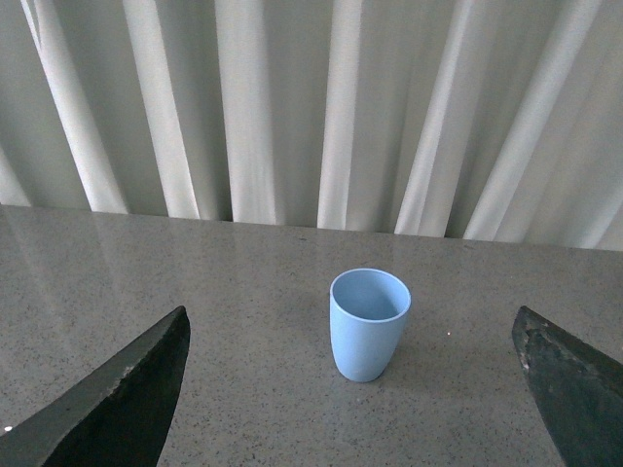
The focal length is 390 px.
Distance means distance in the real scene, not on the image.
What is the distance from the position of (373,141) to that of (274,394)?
1.284 feet

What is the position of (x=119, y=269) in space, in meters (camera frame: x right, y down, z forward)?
(-0.286, 0.044, 0.576)

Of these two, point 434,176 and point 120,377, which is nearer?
point 120,377

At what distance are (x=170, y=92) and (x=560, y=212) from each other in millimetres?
642

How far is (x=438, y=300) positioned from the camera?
525mm

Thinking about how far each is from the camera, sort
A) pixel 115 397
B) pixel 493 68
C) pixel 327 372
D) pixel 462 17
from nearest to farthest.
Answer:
pixel 115 397
pixel 327 372
pixel 462 17
pixel 493 68

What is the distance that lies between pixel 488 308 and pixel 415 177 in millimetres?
222

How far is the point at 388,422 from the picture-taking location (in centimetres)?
37.1

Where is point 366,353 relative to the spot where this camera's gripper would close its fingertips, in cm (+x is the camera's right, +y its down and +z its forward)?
(4.5, 8.9, 27.4)

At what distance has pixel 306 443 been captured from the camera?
352mm

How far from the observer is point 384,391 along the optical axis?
0.401 m

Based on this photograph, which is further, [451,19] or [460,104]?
[460,104]

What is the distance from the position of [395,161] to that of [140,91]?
1.367 feet

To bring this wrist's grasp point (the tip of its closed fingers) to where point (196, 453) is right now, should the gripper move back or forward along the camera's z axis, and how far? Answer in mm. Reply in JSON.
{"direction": "forward", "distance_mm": 241}

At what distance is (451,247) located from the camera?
2.097 ft

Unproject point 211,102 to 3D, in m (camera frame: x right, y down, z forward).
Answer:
(-0.155, -0.214, 0.605)

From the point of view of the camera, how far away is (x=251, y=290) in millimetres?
538

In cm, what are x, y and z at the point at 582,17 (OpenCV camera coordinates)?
(31.5, -25.8, 44.7)

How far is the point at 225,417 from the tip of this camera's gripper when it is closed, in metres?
0.323

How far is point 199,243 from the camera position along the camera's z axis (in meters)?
0.641

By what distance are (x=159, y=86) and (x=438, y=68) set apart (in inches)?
15.50

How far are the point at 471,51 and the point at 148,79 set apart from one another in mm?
446

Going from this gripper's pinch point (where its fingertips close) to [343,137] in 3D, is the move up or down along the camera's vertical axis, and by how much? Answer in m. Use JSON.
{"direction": "up", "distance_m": 0.173}

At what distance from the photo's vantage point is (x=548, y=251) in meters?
0.636

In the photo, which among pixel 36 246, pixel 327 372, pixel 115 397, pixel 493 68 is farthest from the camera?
pixel 36 246

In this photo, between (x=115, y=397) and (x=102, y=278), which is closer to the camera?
(x=115, y=397)

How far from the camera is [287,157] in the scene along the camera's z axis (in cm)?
63.5
